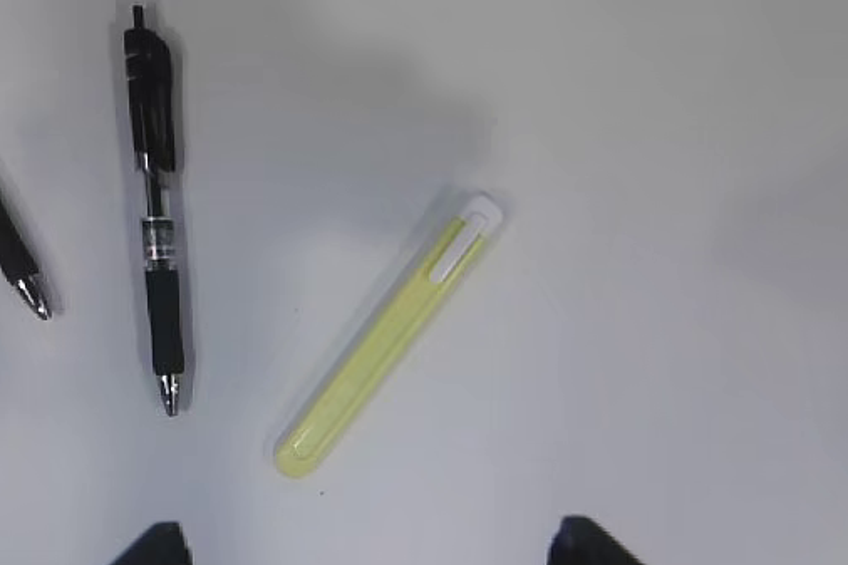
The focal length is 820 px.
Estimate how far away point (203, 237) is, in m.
0.31
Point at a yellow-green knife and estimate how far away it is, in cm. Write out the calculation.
Position in the image: (387, 336)
Endpoints: (286, 473), (491, 199)
Size in pixels = sqrt((491 - 286)**2 + (473 - 199)**2) = 342 px
Actual size ~ 12.8 cm
Distance = focal length * actual size / size in pixels = 820 * 12.8 / 342 = 30.7 cm
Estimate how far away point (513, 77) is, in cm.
30.9
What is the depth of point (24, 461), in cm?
31.3
